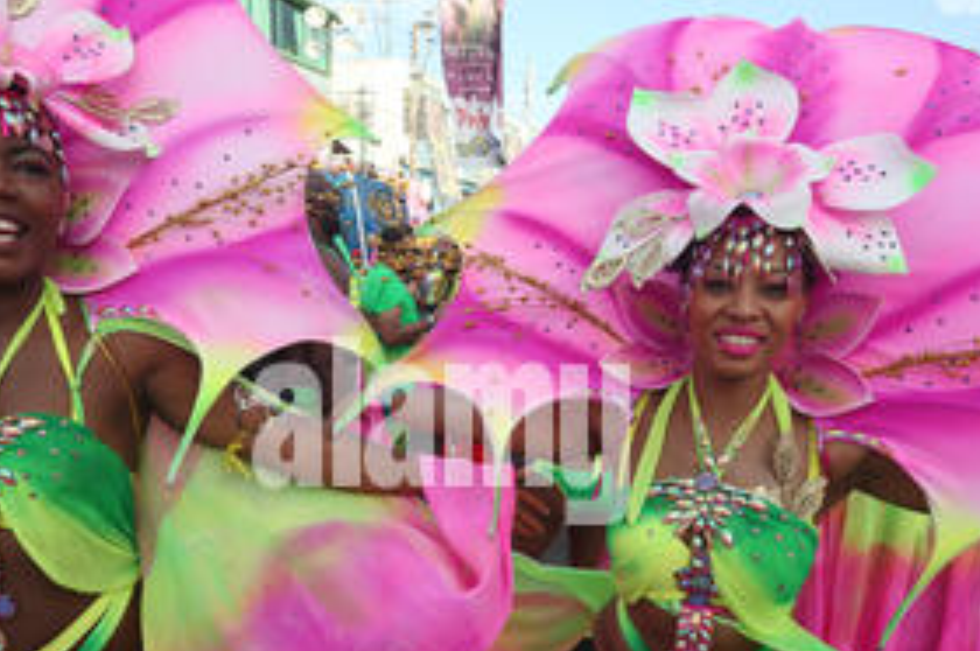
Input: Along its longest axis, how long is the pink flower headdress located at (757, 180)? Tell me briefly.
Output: Looks like 40 cm.
